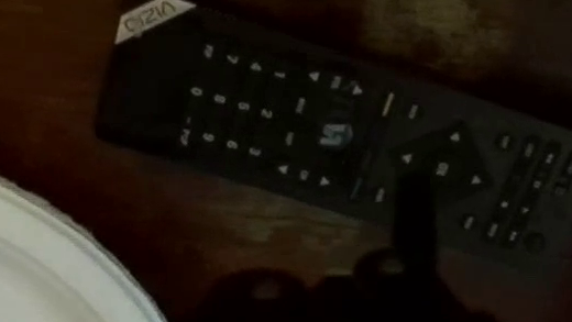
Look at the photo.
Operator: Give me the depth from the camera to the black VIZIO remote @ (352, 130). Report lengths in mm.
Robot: It's about 262mm away.
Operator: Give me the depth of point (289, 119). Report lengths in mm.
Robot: It's about 263mm away.
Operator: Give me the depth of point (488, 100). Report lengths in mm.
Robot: It's about 278mm away.
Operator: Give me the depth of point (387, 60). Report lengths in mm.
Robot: It's about 277mm away.
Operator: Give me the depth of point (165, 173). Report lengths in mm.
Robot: It's about 307mm away.
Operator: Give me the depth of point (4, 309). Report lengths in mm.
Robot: It's about 313mm away.
